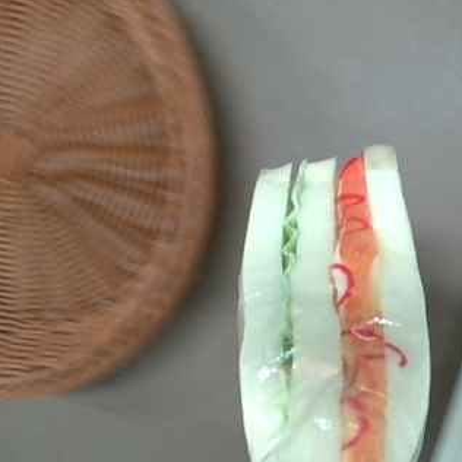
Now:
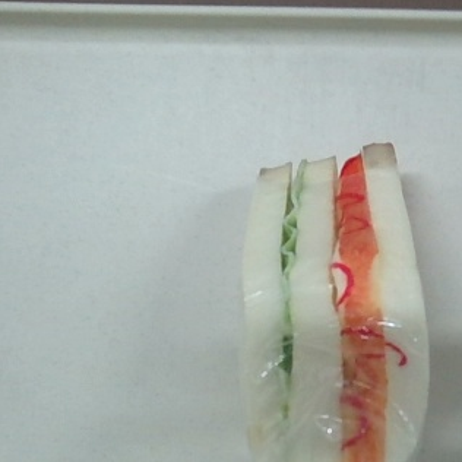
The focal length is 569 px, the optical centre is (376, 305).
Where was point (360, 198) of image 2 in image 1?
moved
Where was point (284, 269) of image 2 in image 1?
moved
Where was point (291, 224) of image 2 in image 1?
moved
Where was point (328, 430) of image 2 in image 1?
moved
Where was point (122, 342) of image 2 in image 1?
out of view
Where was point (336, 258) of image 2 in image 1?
moved
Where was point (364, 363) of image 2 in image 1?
moved
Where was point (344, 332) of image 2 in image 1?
moved
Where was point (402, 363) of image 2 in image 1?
moved
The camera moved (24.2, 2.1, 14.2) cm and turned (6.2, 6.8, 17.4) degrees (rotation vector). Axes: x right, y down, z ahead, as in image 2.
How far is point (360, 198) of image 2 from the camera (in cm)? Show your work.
In image 1: it moved, so can't triangulate
Estimated depth ≈ 18.1 cm
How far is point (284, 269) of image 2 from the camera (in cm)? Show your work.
In image 1: it moved, so can't triangulate
Estimated depth ≈ 16.7 cm
